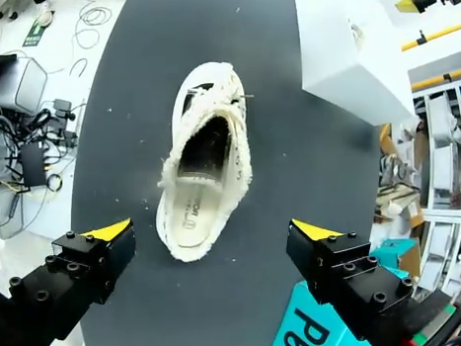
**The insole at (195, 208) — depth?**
26.6 centimeters

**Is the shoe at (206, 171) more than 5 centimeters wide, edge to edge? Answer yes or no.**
yes

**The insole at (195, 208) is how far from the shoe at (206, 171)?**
7.2 centimeters

